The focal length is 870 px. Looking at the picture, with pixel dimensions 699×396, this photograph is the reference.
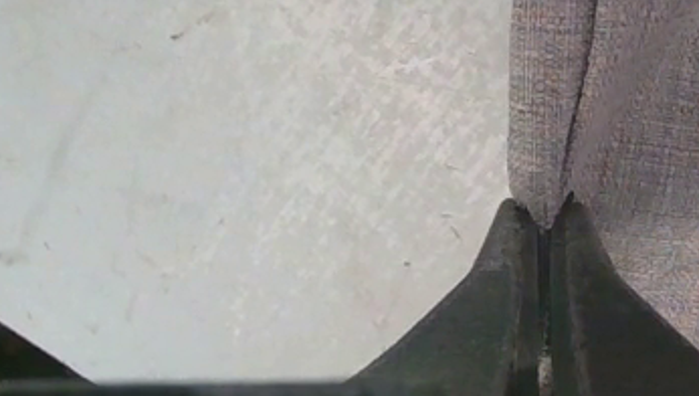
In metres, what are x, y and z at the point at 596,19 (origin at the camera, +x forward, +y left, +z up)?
(0.156, -0.046, 0.033)

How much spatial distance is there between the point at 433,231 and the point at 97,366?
0.114 m

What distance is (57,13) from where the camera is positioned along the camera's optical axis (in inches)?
8.68

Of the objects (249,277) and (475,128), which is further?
(249,277)

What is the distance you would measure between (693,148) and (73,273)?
0.169m

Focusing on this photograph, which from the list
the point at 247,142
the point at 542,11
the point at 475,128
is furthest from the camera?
the point at 247,142

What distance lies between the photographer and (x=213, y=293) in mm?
245

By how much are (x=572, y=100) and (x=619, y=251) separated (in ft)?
0.144

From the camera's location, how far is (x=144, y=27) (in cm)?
21.4

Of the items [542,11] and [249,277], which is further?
[249,277]

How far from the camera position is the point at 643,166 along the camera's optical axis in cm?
17.5

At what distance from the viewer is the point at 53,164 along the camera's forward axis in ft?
0.796

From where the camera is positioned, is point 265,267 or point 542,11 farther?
point 265,267

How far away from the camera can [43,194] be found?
248mm

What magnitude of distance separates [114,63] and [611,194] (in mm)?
121

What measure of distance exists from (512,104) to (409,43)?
1.44 inches

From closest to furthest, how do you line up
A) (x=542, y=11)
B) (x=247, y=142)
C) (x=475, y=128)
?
(x=542, y=11), (x=475, y=128), (x=247, y=142)

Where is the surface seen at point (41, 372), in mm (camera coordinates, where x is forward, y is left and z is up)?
(284, 86, -50)

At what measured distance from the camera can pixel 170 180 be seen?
0.233 metres

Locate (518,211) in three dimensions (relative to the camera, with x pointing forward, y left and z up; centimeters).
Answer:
(13.6, -2.7, -0.2)

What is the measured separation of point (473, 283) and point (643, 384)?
34mm

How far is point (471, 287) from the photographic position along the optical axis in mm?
103

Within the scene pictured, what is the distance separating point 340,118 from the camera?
20.7 cm
